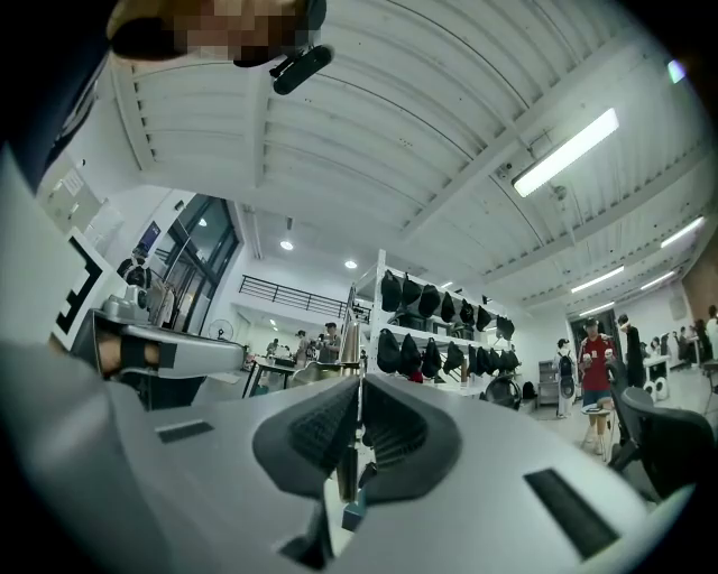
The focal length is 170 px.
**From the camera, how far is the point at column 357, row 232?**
213.0 cm.

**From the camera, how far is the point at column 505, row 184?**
131.4 cm.

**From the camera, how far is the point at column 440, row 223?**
204.3 cm.

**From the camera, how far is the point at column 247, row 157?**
124.9 cm.

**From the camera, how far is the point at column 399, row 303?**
113.5 cm.

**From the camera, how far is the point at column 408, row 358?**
95.9 cm.

